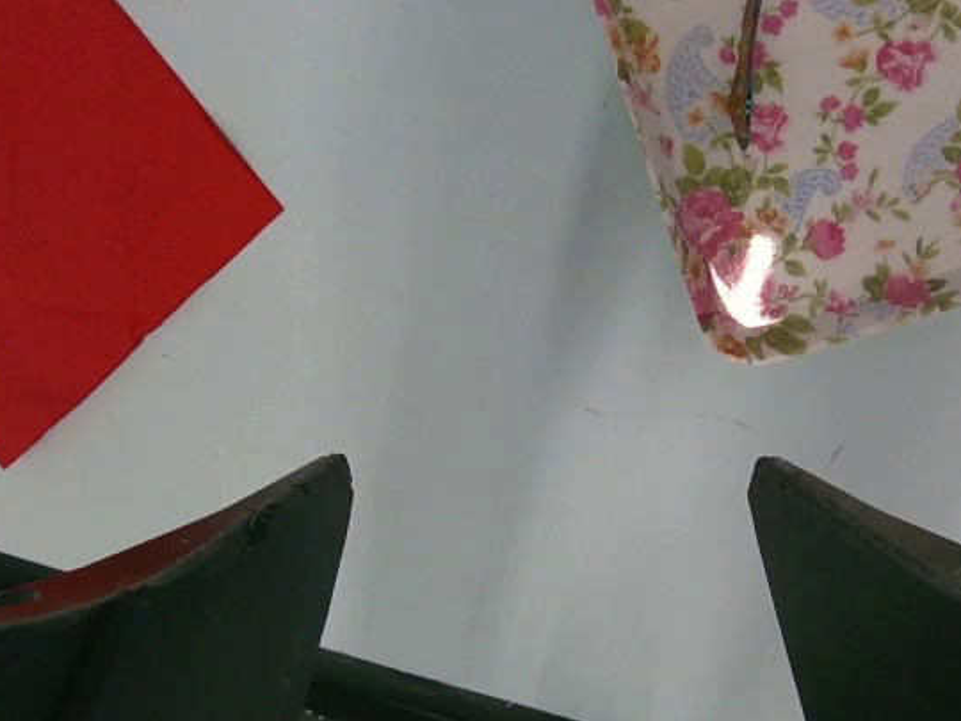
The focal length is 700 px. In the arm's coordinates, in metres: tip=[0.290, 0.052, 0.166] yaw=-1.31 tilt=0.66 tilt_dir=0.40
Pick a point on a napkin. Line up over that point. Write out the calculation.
Napkin: pixel (116, 200)
Where the gripper would land: (592, 341)
Error right in the picture ≈ -0.207 m
Error up in the picture ≈ 0.061 m
Picture right, in the arm's axes = (cos(yaw), sin(yaw)) = (cos(-1.31), sin(-1.31)) = (0.258, -0.966)
Picture up, in the arm's axes = (-sin(yaw), cos(yaw)) = (0.966, 0.258)
Move = error right × picture right + error up × picture up = -0.207 × (0.258, -0.966) + 0.061 × (0.966, 0.258) = (0.006, 0.216) m
New position = tip + move = (0.290, 0.052) + (0.006, 0.216) = (0.296, 0.268) m
Length of the move = √(0.006² + 0.216²) = 0.216 m
Lined up before moving (within 0.02 m)? 0.216 ≥ 0.02, so no
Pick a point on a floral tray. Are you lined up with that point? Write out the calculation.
Floral tray: pixel (837, 232)
Where the gripper would land: (592, 341)
Error right in the picture ≈ 0.096 m
Error up in the picture ≈ 0.045 m
Picture right, in the arm's axes = (cos(yaw), sin(yaw)) = (cos(-1.31), sin(-1.31)) = (0.258, -0.966)
Picture up, in the arm's axes = (-sin(yaw), cos(yaw)) = (0.966, 0.258)
Move = error right × picture right + error up × picture up = 0.096 × (0.258, -0.966) + 0.045 × (0.966, 0.258) = (0.068, -0.081) m
New position = tip + move = (0.290, 0.052) + (0.068, -0.081) = (0.358, -0.029) m
Length of the move = √(0.068² + (-0.081)²) = 0.106 m
Lined up (within 0.02 m)? 0.106 ≥ 0.02, so no
